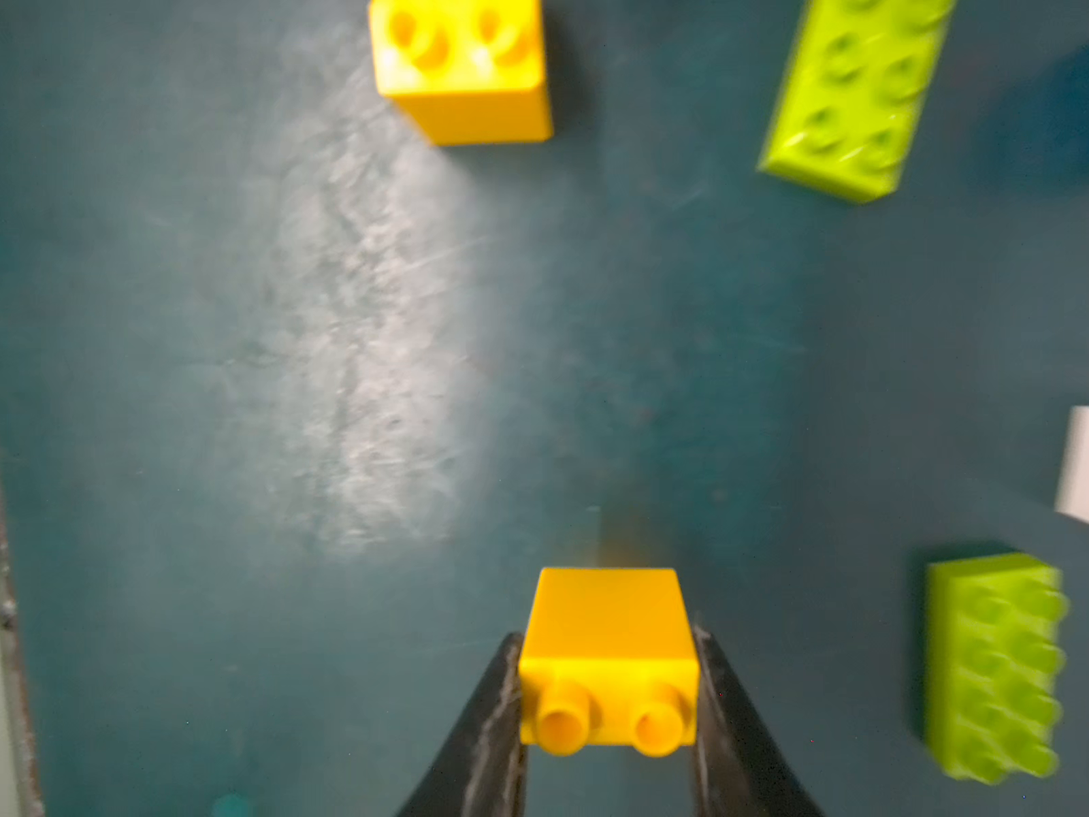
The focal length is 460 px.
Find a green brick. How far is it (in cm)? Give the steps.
Pixel: (996, 602)
Edge pixels: (995, 783), (997, 556)
Size in pixels = √((997 − 995)² + (783 − 556)²) = 227 px
Actual size ≈ 6.6 cm
Depth = focal length × actual size / size in pixels = 460 × 6.6 / 227 = 13.4 cm
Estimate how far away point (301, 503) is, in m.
0.132
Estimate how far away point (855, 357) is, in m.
0.140
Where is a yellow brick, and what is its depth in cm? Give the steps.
Pixel: (610, 662)
Edge pixels: (520, 661), (697, 663)
Size in pixels = √((697 − 520)² + (663 − 661)²) = 177 px
Actual size ≈ 3.1 cm
Depth = focal length × actual size / size in pixels = 460 × 3.1 / 177 = 8.1 cm
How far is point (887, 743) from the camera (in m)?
0.158
